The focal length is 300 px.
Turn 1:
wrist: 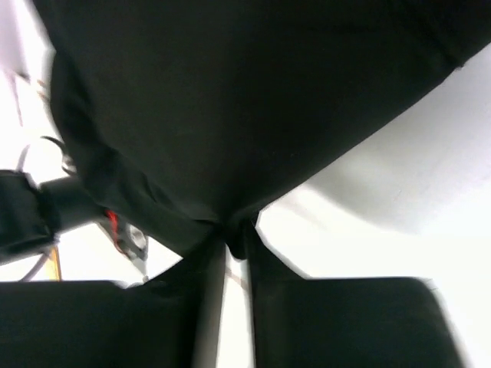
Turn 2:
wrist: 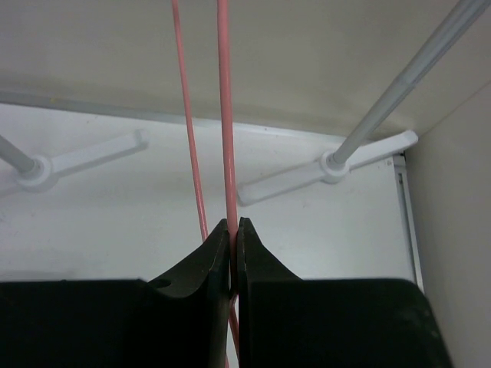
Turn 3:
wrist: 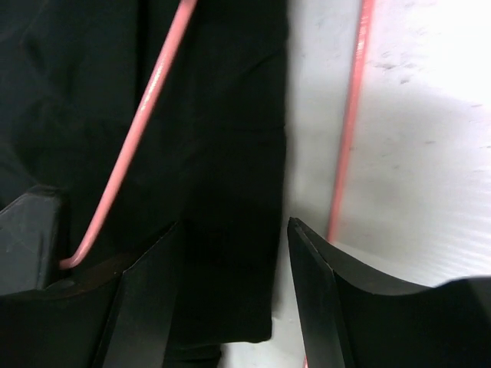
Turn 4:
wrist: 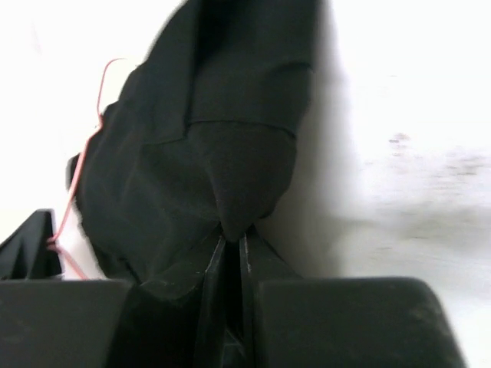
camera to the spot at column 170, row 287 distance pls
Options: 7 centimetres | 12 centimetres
7 centimetres
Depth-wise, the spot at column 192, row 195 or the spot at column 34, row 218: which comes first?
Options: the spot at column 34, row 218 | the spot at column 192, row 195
the spot at column 192, row 195
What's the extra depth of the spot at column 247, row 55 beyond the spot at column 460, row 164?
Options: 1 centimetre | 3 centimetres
3 centimetres
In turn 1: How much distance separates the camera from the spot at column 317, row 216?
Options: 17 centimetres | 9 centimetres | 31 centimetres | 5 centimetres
17 centimetres
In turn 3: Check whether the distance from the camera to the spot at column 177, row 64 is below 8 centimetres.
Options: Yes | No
No
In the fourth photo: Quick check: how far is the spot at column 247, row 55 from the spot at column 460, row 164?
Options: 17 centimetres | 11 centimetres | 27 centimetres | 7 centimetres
11 centimetres
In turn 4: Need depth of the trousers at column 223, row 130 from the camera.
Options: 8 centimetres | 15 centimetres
15 centimetres
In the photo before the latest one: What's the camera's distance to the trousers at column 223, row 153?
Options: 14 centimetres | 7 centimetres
14 centimetres
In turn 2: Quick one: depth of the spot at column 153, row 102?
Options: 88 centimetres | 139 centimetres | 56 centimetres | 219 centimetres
56 centimetres
